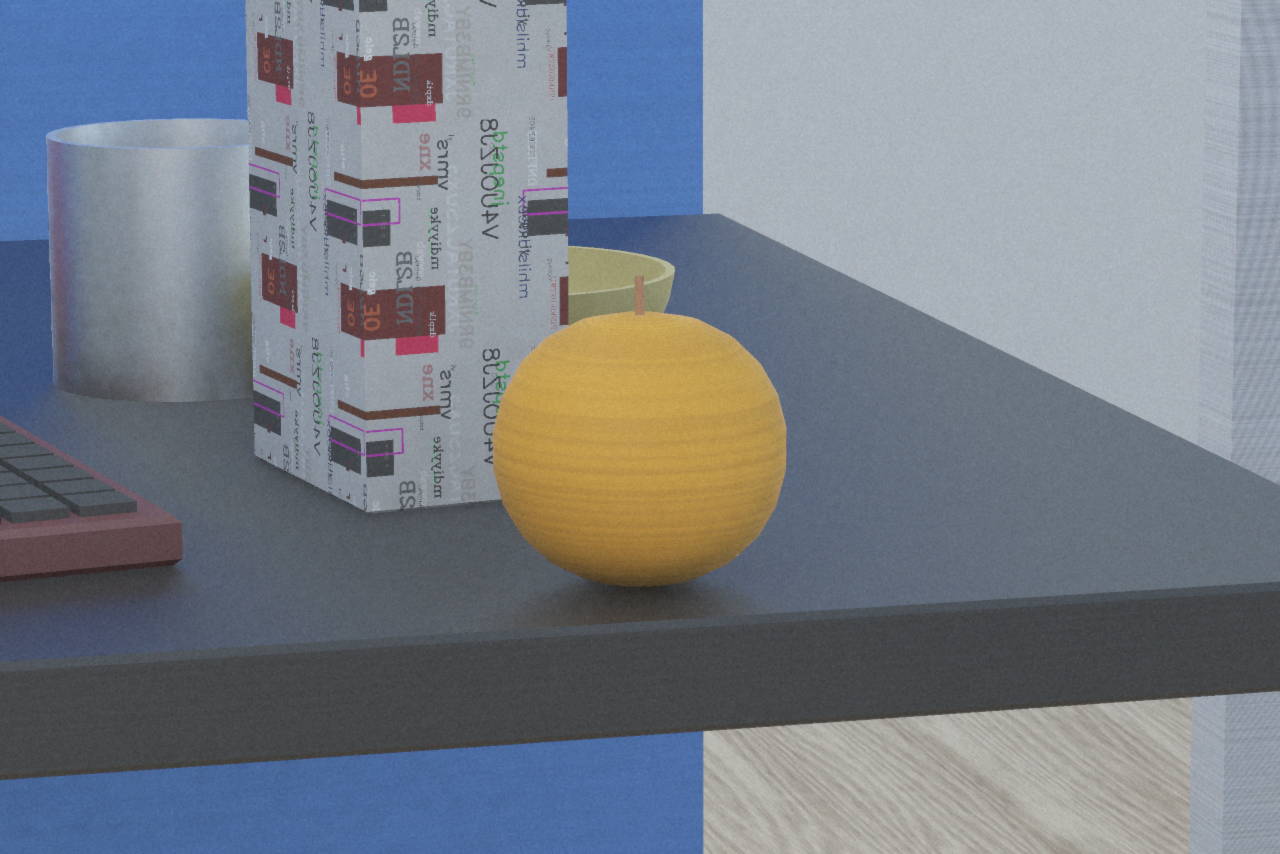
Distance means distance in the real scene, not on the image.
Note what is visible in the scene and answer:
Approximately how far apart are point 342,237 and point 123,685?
0.207 meters

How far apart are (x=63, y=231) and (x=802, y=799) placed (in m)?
2.365

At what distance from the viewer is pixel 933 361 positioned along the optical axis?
146.4 centimetres

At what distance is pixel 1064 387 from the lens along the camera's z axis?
1413 mm

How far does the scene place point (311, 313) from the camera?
124.1cm

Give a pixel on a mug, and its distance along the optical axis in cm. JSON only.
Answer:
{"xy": [151, 260], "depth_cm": 138.3}

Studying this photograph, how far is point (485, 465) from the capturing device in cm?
122.6

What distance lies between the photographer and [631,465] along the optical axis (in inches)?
42.59

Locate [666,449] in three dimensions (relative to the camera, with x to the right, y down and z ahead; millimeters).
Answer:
(7, 6, 1082)

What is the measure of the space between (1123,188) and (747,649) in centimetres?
369.1

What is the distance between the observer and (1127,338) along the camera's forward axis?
4758mm

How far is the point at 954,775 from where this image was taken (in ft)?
12.416

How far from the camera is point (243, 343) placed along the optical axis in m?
1.395

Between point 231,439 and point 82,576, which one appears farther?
point 231,439

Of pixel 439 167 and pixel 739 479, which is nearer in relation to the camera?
pixel 739 479

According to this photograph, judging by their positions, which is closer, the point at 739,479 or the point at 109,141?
the point at 739,479

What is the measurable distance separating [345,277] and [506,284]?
0.046 metres

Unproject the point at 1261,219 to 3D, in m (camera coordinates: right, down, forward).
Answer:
(0.373, -0.125, 2.546)
